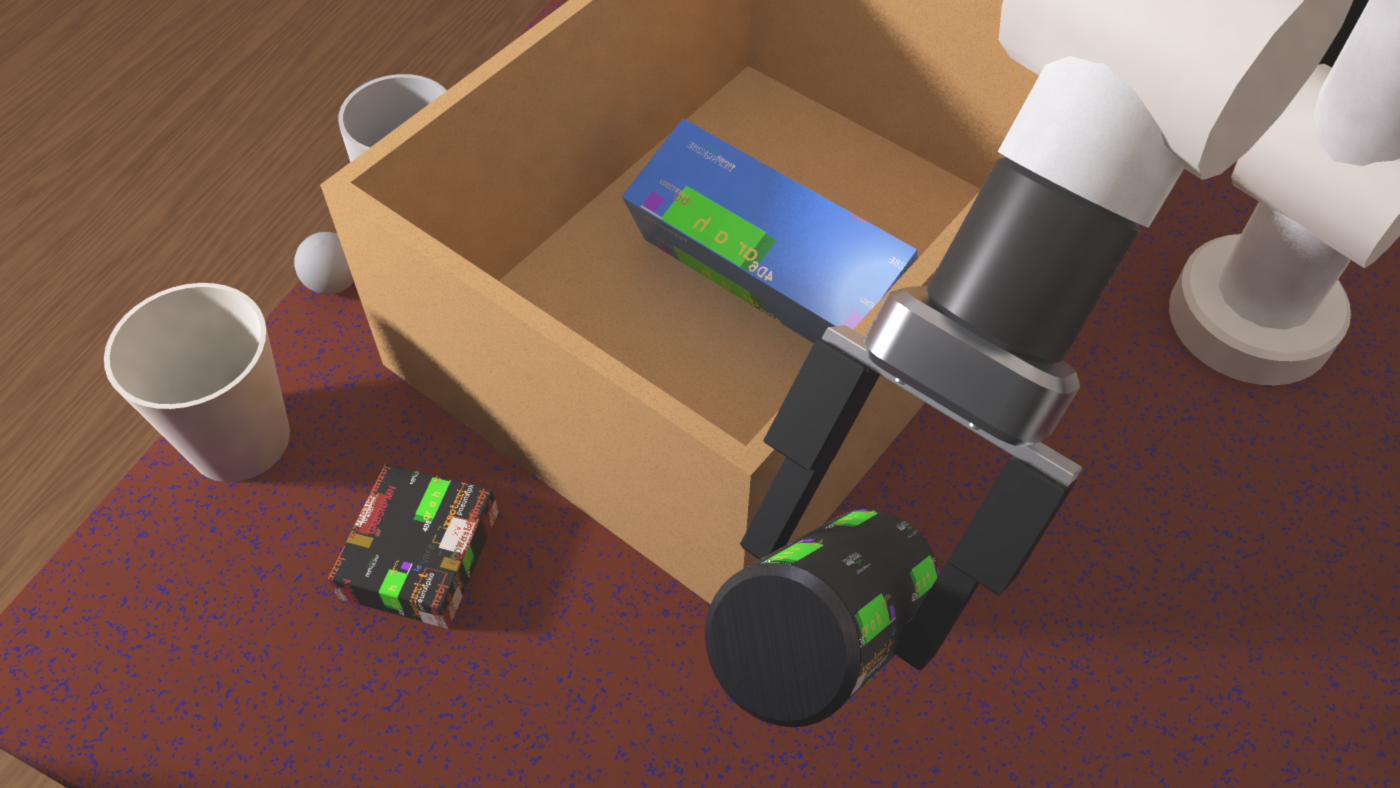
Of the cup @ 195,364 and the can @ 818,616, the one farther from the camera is the cup.
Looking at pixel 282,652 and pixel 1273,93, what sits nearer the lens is pixel 1273,93.
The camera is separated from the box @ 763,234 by 0.792 m.
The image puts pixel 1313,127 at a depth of 0.693 m.
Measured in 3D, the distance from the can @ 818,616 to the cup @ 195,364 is 0.478 m.
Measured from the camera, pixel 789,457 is 0.518 m away.
